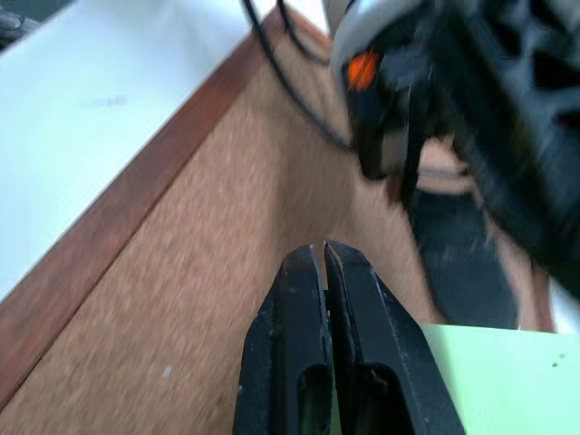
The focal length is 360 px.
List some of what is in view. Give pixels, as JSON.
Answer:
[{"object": "note", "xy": [472, 372]}]

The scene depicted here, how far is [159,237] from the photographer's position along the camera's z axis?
135 mm

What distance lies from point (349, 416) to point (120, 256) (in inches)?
3.72

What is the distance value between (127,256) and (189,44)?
0.13m

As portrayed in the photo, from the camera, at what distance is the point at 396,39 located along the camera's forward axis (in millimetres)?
104

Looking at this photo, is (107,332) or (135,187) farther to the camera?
(135,187)

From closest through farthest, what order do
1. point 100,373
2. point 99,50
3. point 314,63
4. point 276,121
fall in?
point 100,373, point 99,50, point 276,121, point 314,63

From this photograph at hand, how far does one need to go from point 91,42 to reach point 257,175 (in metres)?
0.10

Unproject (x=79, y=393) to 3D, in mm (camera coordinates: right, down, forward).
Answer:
(-59, 50, 102)

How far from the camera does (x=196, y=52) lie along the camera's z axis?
0.645ft

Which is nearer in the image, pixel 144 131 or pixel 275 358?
pixel 275 358

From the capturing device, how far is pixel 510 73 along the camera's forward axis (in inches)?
2.79

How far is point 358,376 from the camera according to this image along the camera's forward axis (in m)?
0.06

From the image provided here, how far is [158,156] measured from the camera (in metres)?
0.15

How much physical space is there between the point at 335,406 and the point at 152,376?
71mm

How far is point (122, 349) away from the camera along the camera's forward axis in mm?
112

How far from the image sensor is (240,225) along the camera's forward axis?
15.8 cm

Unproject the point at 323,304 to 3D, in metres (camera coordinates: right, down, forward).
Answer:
(0.008, 0.017, 0.071)
